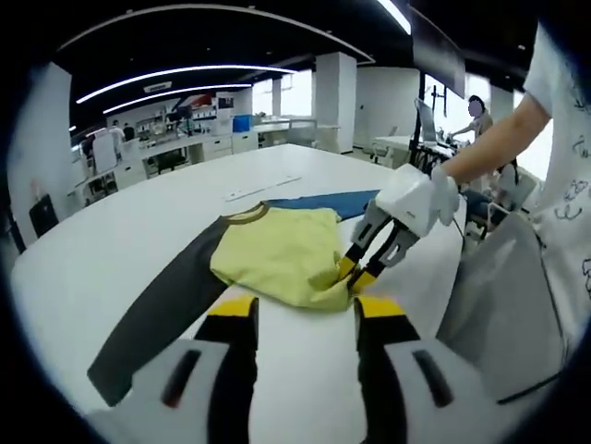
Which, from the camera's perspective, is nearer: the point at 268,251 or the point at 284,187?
the point at 268,251

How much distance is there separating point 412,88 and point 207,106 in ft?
20.623

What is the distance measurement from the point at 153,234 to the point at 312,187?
500mm

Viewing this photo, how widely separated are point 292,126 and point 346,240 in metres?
2.828

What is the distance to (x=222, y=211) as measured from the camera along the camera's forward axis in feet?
1.611

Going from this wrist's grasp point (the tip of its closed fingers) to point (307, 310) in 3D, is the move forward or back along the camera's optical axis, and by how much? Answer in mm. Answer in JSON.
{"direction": "forward", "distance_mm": 128}

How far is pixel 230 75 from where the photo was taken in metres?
5.132

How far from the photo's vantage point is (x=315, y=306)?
25.2 centimetres

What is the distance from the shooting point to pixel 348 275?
0.272m

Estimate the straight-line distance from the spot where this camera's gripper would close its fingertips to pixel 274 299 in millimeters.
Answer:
165

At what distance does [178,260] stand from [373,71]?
19.494ft

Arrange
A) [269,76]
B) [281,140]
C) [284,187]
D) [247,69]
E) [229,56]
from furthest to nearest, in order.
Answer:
[269,76] → [247,69] → [229,56] → [281,140] → [284,187]

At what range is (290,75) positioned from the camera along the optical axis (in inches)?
207.86

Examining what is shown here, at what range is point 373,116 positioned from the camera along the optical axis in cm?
463.3

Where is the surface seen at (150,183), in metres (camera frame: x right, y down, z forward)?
(-0.754, -0.165, 0.724)

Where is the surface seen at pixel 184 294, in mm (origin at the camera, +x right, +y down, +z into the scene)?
(-194, 125, 254)

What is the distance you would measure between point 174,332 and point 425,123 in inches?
47.74

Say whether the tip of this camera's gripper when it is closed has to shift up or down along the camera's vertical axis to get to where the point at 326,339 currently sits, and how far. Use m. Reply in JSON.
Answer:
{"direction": "down", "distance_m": 0.104}

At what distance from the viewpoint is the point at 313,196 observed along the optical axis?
1.869 ft

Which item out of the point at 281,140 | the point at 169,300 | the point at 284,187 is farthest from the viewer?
the point at 281,140

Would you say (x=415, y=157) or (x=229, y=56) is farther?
(x=229, y=56)

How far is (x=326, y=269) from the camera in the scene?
273mm

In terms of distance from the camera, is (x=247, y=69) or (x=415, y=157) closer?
(x=415, y=157)

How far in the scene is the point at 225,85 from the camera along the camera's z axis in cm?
542.7

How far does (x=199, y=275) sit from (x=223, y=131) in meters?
2.538

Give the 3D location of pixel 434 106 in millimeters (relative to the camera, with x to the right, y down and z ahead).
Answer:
(1358, -1151, 1453)

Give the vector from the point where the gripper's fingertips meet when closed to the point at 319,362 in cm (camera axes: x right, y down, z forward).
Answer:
(2.0, 12.2, 6.1)
